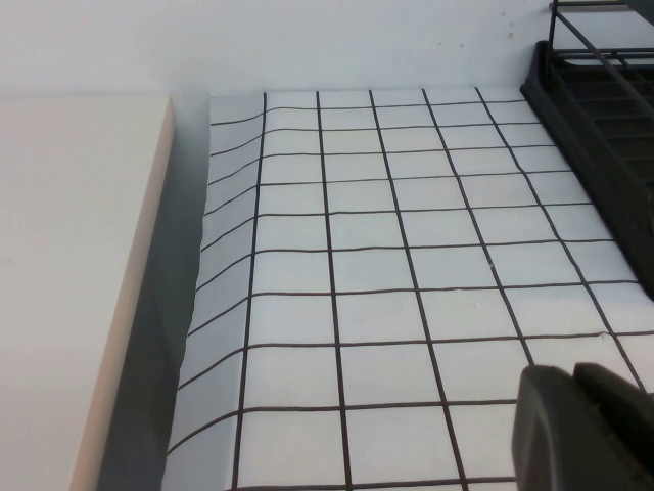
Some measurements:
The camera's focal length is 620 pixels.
As far as I can tell, the surface at x=31, y=360 is 12.5 in from the camera.
Comparing how far the surface at x=409, y=467 and the surface at x=143, y=140 are from the camera, the nearer is the surface at x=409, y=467.
The surface at x=50, y=137 lies at roughly 19.5 in from the camera.
Taking depth into account, the surface at x=50, y=137 and the surface at x=409, y=467 are 15.3 in apart.
Comparing how far the surface at x=101, y=368 and the surface at x=525, y=214 are from the camera, the nearer is the surface at x=101, y=368.
